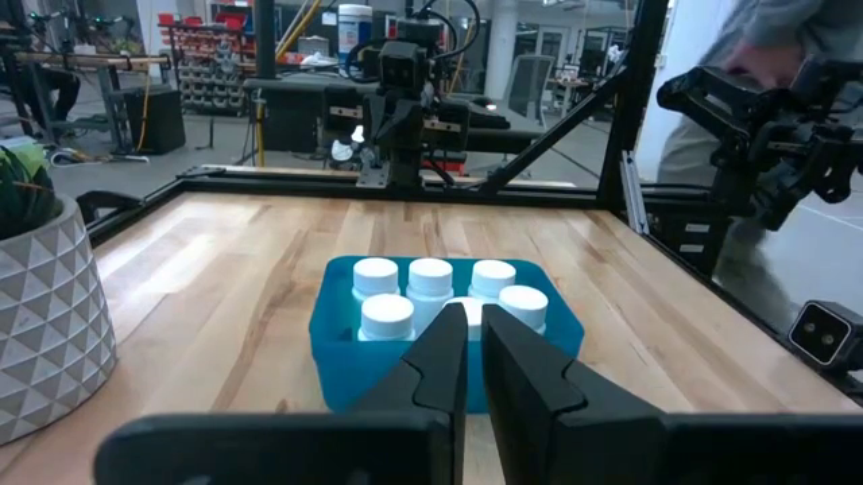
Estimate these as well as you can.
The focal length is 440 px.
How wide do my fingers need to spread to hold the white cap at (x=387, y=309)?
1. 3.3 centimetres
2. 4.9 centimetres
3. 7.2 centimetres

1. 3.3 centimetres

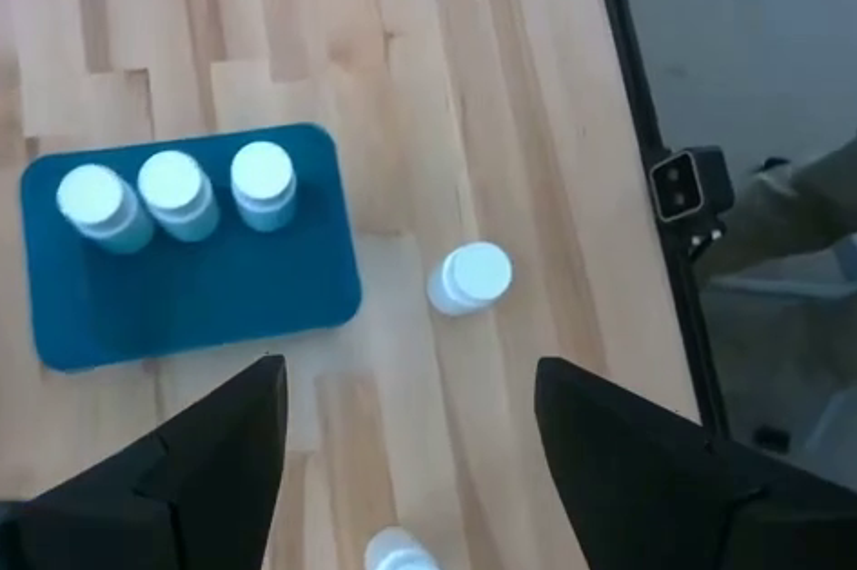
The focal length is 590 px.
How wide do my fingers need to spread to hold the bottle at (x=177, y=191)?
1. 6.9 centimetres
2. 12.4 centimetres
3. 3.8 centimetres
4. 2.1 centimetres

3. 3.8 centimetres

